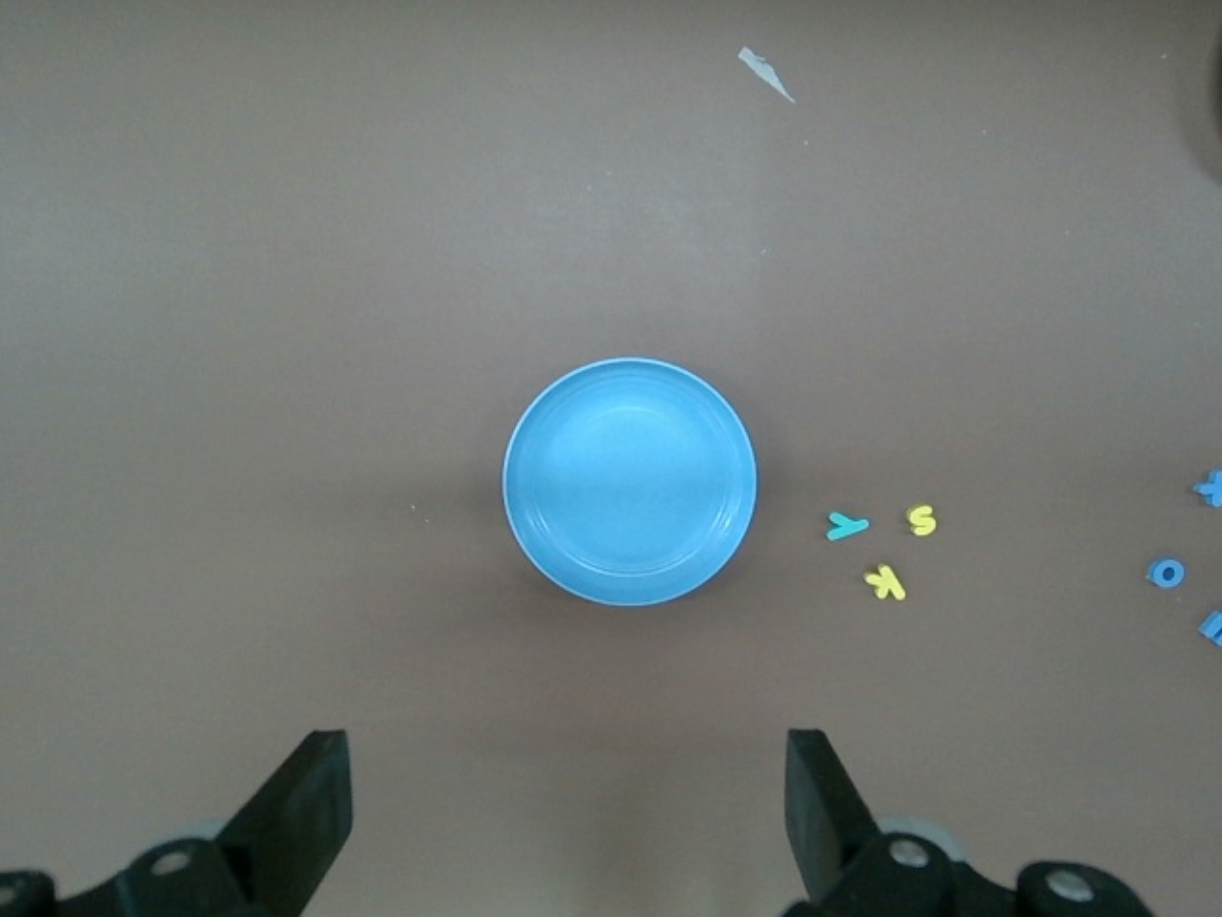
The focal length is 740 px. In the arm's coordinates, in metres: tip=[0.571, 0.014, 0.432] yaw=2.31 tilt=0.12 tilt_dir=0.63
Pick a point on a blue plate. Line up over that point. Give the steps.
Blue plate: at (631, 459)
Spot straight below the gripper: (611, 431)
Error right in the image: about 0.016 m
Error up in the image: about -0.023 m
Image right, in the arm's axes = (cos(yaw), sin(yaw)) = (cos(2.31), sin(2.31)) = (-0.674, 0.739)
Image up, in the arm's axes = (-sin(yaw), cos(yaw)) = (-0.739, -0.674)
Move = error right * image right + error up * image up = 0.016 * (-0.674, 0.739) + (-0.023) * (-0.739, -0.674) = (0.006, 0.027) m
New position = tip + move = (0.571, 0.014) + (0.006, 0.027) = (0.577, 0.041) m
Length of the move = sqrt(0.006^2 + 0.027^2) = 0.028 m
Lined up before the move (within 0.02 m)? 0.028 >= 0.02, so no
